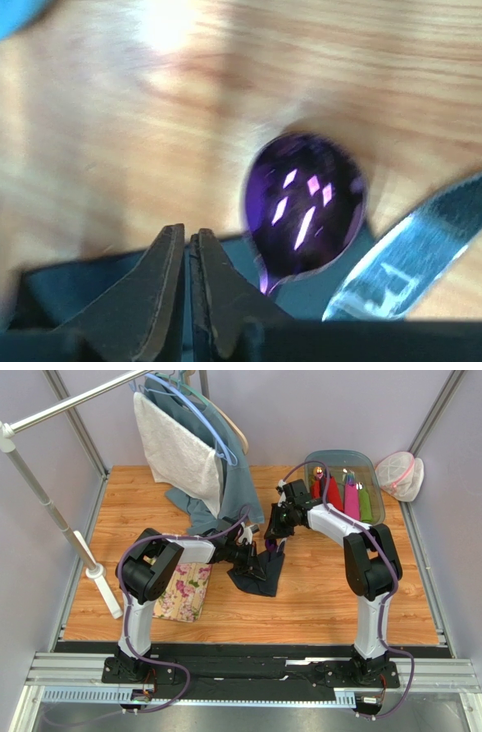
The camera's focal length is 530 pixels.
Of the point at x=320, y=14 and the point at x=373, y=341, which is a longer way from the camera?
point at x=320, y=14
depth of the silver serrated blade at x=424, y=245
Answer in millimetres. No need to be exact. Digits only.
166
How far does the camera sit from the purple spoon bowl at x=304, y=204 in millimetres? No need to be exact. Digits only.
161
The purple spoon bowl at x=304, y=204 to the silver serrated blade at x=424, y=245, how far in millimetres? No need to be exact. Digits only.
39
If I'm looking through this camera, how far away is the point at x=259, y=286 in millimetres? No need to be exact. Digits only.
198
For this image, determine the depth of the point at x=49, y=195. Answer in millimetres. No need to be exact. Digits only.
234
